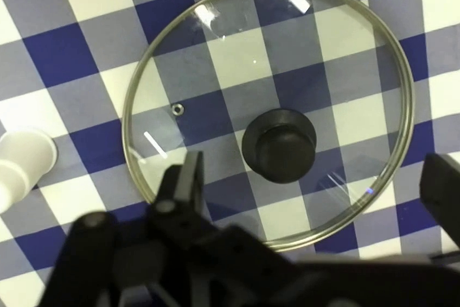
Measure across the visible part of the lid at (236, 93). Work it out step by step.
Physical span ≈ 24.4 cm
Edges: (143, 57), (403, 157)
Span in pixels = sqrt((403 - 143)^2 + (157 - 57)^2) = 279 px
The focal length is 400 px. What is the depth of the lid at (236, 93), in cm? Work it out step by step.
Depth = focal length * physical span / span in pixels = 400 * 24.4 / 279 = 35.0 cm
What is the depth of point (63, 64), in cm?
31.0
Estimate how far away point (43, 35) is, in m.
0.300
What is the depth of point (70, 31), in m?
0.301
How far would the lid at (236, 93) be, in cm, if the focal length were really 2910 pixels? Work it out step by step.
Depth = focal length * physical span / span in pixels = 2910 * 24.4 / 279 = 254.5 cm
